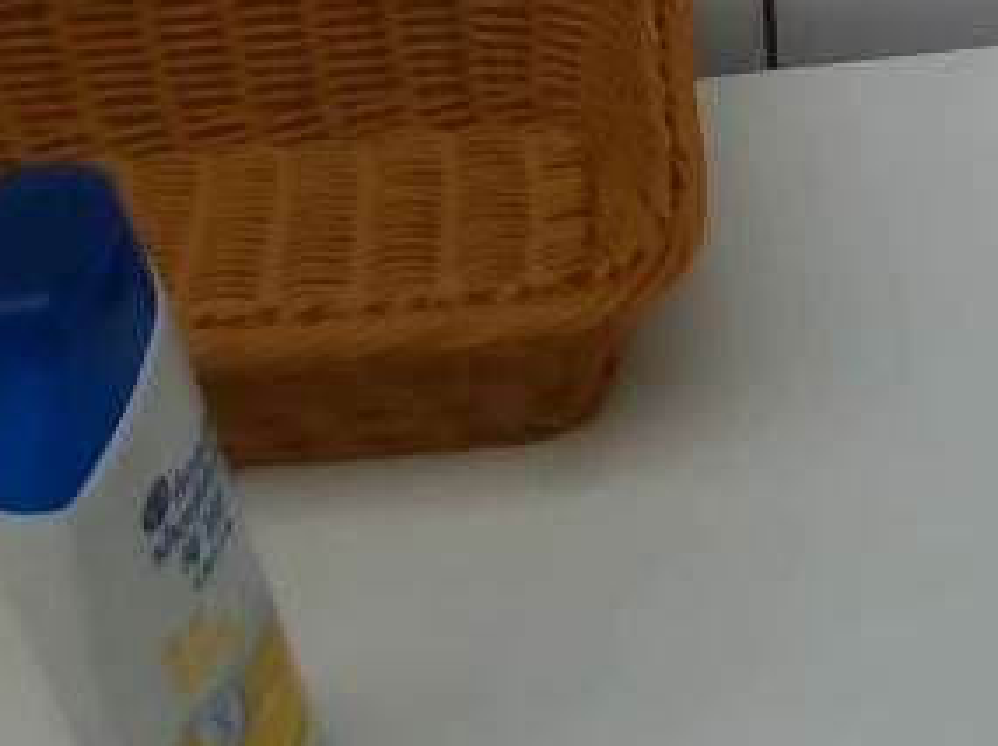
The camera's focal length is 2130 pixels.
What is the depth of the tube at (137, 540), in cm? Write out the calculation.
Real size ~ 4.6 cm
Opposite edges: (4, 588), (232, 507)
Size in the image = sqrt((232 - 4)**2 + (588 - 507)**2) = 242 px
Depth = focal length * real size / size in the image = 2130 * 4.6 / 242 = 40.5 cm
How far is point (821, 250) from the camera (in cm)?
63.5
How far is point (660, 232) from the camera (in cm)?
53.8
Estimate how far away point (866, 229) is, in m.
0.640
